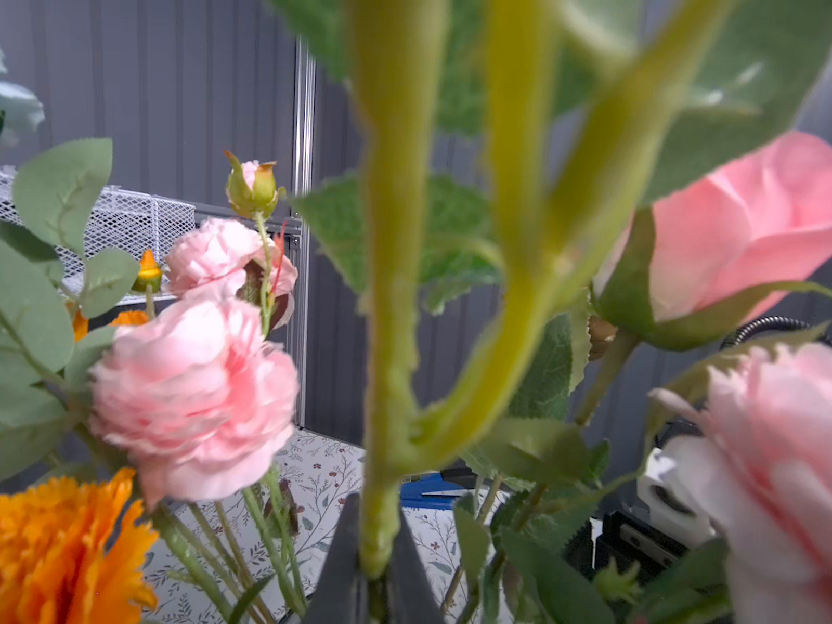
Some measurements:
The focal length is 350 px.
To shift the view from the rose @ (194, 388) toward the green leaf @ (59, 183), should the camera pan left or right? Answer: left
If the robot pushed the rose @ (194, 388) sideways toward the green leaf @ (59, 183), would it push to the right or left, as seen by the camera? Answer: left
